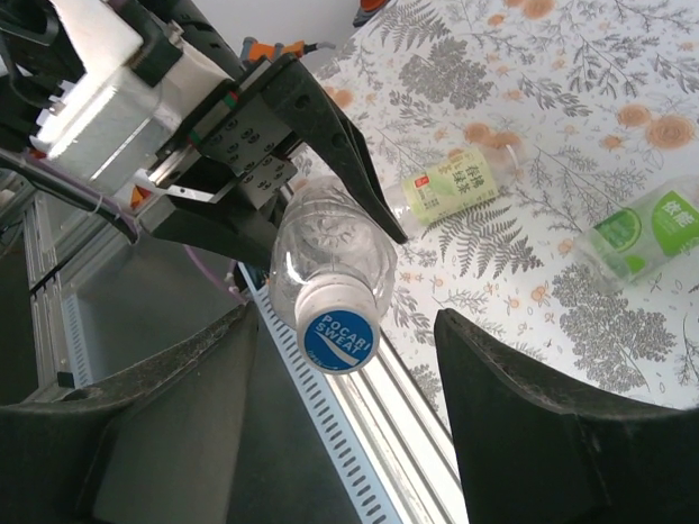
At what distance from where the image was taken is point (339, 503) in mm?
490

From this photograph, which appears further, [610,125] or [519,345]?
[610,125]

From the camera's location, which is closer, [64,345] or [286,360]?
[286,360]

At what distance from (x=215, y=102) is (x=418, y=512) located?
0.434 metres

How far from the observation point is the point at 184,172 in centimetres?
22.8

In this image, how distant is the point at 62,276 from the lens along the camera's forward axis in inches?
35.82

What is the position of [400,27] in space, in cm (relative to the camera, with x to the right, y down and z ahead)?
(8.2, -37.8, 70.5)

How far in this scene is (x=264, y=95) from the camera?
19.1 cm

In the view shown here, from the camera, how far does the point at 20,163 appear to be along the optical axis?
0.662 metres

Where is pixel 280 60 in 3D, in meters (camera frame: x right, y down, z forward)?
(-0.029, -0.086, 0.187)

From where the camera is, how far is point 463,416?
11.0 cm

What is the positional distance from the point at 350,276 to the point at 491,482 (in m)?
0.096

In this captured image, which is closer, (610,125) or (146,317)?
(610,125)

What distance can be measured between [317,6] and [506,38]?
0.340m

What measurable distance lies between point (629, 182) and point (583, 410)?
49.5 centimetres

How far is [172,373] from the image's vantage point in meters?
0.086

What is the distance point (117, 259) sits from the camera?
843 millimetres
